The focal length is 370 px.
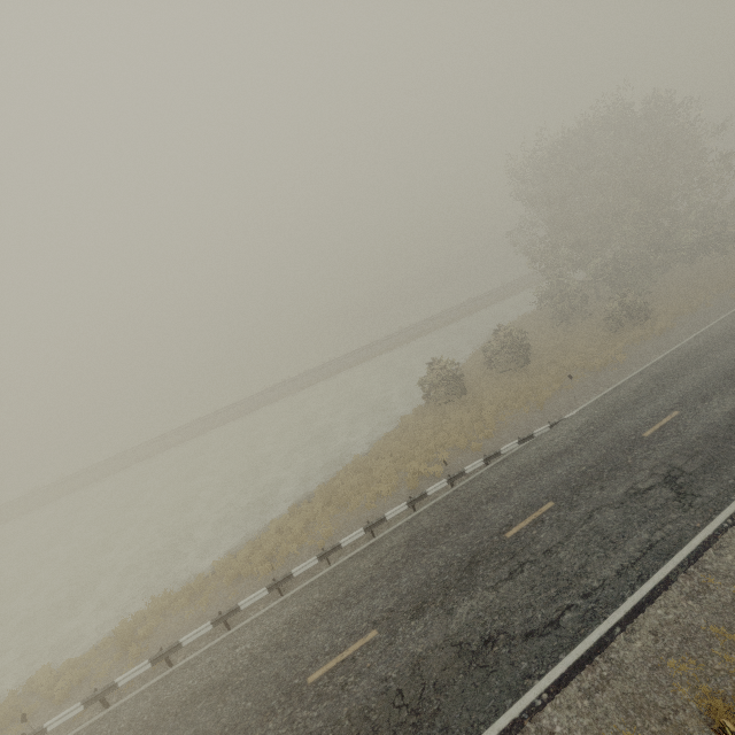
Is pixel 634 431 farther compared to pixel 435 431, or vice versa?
pixel 435 431

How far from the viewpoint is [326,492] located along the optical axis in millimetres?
19406

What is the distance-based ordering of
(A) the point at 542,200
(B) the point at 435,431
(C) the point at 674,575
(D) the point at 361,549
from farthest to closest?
(A) the point at 542,200 → (B) the point at 435,431 → (D) the point at 361,549 → (C) the point at 674,575

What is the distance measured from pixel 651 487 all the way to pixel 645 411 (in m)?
5.12

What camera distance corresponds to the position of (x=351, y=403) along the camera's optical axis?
32719mm

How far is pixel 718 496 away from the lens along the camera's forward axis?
11273 mm

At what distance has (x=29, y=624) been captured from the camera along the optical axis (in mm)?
18812

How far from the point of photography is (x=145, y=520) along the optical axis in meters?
25.5

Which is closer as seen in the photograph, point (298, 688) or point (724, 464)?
point (298, 688)

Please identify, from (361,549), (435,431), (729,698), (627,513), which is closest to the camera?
(729,698)

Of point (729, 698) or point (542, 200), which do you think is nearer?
point (729, 698)

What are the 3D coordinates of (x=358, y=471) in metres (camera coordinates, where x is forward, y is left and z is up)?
(20.83, 0.49, -5.89)

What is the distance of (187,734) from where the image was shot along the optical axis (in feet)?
32.9

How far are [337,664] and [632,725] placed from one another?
6979 millimetres

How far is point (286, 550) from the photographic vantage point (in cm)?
1591

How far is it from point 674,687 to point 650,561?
3107mm

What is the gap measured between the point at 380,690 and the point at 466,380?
809 inches

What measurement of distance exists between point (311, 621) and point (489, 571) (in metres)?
6.00
